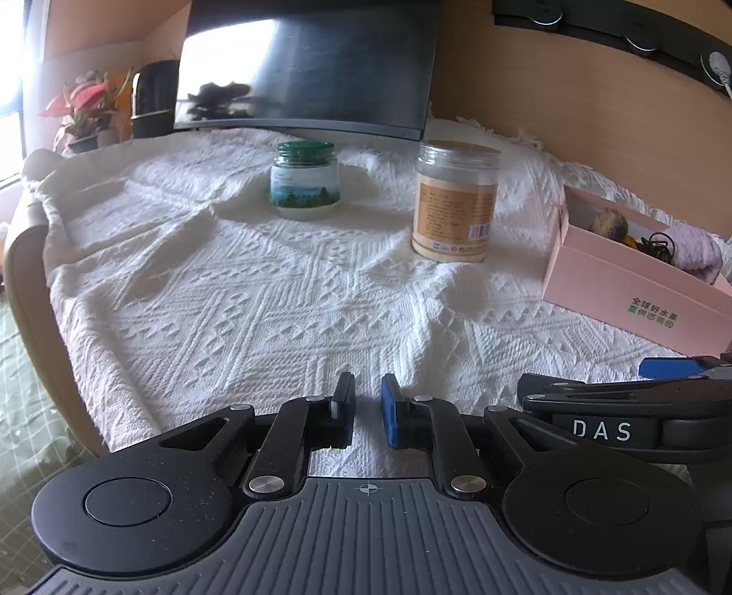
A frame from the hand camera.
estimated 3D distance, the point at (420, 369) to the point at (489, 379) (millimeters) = 38
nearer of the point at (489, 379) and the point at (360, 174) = point at (489, 379)
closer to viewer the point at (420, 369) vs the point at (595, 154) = point at (420, 369)
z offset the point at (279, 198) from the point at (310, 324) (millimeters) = 138
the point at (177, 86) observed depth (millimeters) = 723
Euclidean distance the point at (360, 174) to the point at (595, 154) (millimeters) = 347
